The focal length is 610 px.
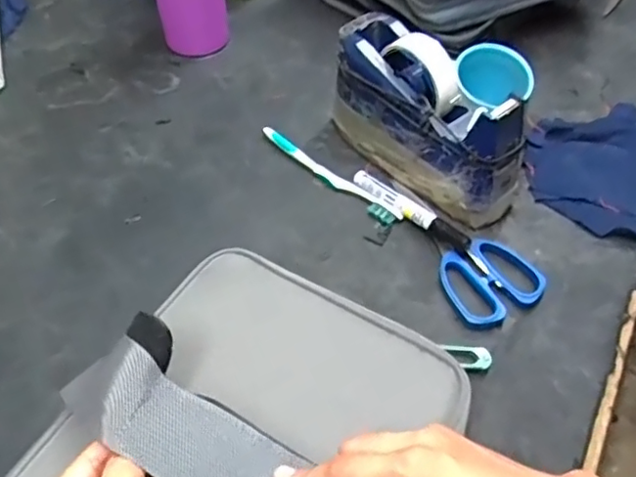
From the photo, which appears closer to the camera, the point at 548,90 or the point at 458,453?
the point at 458,453

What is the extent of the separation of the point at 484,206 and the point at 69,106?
0.461m

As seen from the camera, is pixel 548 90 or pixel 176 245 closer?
pixel 176 245

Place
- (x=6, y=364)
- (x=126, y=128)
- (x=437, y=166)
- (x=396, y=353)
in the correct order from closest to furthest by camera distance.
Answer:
(x=396, y=353) → (x=6, y=364) → (x=437, y=166) → (x=126, y=128)

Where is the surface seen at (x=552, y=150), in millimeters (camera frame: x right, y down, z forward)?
(239, -90, 620)

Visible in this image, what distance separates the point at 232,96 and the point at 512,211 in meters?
0.329

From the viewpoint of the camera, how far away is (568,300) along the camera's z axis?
0.517 metres

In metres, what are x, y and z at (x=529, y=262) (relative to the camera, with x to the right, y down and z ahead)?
(0.189, 0.021, 0.541)

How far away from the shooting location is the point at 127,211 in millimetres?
585

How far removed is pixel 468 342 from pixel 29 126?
1.654ft

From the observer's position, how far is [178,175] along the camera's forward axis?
2.011 feet

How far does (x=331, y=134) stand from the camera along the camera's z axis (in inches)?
25.50

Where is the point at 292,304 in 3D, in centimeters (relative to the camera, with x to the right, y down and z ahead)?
(-1.8, 4.7, 42.8)

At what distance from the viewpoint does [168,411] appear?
33.4 centimetres

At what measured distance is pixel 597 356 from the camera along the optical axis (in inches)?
19.18

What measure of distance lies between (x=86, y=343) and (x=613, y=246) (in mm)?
468

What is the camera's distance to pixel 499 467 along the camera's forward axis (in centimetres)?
30.5

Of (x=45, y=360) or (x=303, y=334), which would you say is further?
(x=45, y=360)

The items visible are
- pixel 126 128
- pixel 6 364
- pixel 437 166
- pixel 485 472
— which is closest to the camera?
pixel 485 472

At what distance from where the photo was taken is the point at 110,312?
1.691ft

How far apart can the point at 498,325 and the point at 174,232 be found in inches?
11.87

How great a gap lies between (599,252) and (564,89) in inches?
9.18

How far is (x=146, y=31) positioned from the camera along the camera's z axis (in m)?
0.762
